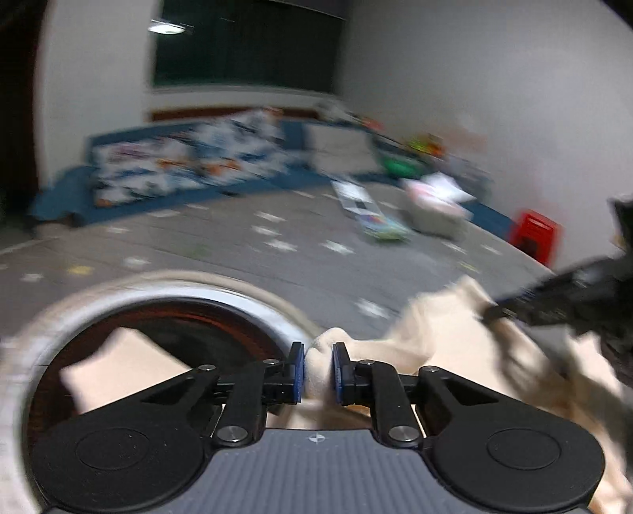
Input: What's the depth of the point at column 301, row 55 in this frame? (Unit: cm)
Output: 239.6
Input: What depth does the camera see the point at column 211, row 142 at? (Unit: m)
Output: 1.589
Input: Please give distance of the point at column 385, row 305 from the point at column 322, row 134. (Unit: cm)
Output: 210.1
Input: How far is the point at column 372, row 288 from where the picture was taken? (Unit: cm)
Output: 30.1
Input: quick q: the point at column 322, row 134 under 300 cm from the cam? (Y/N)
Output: Y
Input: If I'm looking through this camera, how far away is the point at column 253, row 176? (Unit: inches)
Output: 69.1
